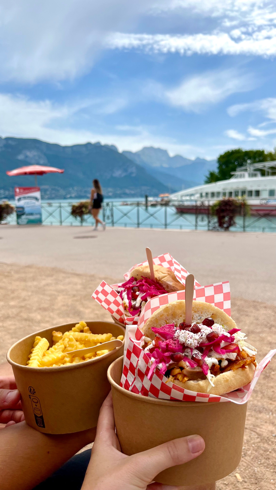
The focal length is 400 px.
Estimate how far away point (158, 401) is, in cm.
37.2
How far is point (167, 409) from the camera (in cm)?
37.2
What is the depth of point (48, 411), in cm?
46.1
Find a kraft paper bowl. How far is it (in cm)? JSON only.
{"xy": [176, 424], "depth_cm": 37.7}
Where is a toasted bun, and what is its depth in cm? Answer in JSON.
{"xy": [180, 316], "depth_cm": 44.6}
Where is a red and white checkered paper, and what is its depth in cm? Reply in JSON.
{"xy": [115, 300], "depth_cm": 63.4}
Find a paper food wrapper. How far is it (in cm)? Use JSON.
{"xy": [158, 379], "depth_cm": 38.0}
